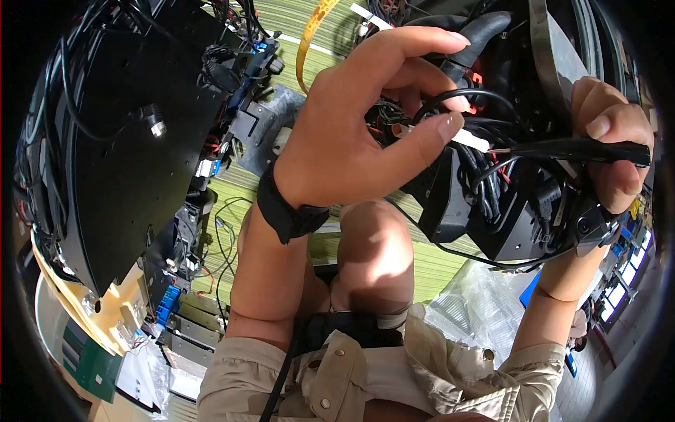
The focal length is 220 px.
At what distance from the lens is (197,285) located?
0.83 metres

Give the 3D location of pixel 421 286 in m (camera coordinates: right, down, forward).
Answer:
(0.420, 0.408, 1.044)

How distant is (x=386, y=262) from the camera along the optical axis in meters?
0.28

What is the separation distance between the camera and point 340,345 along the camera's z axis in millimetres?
197

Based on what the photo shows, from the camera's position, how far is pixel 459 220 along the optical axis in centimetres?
16.1

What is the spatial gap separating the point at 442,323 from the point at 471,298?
0.666ft

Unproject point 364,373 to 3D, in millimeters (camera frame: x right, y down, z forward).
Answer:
(21, 161, 167)

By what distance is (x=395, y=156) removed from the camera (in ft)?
0.31

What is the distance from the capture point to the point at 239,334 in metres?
0.18

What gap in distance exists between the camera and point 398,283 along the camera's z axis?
29.4 centimetres

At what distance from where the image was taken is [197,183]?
485mm

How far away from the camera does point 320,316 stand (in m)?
0.35

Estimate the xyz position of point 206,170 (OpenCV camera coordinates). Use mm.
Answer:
(-283, -80, 382)

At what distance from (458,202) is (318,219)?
10.8 centimetres
